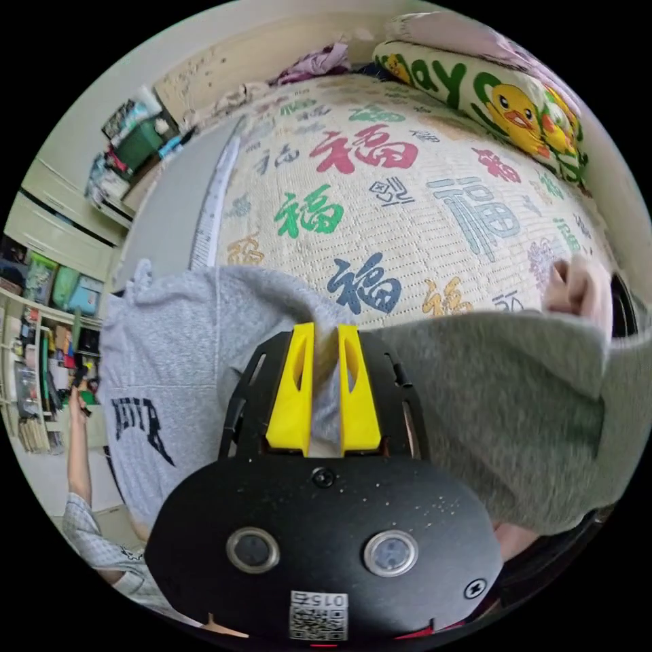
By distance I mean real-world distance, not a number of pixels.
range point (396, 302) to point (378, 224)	0.14 meters
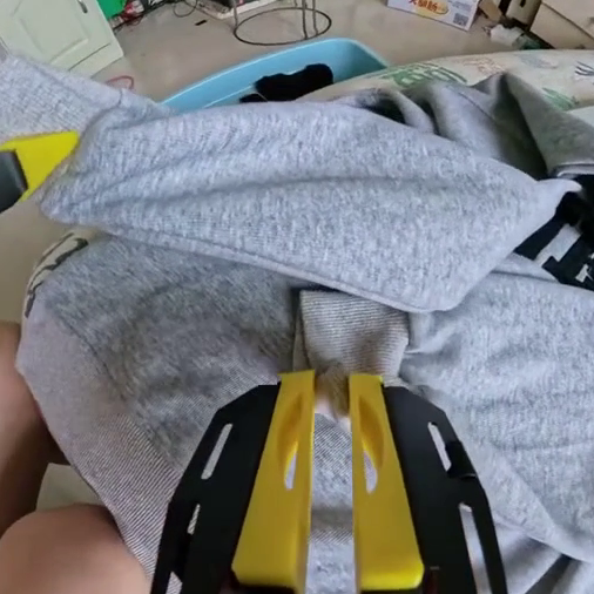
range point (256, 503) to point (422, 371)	0.17 meters
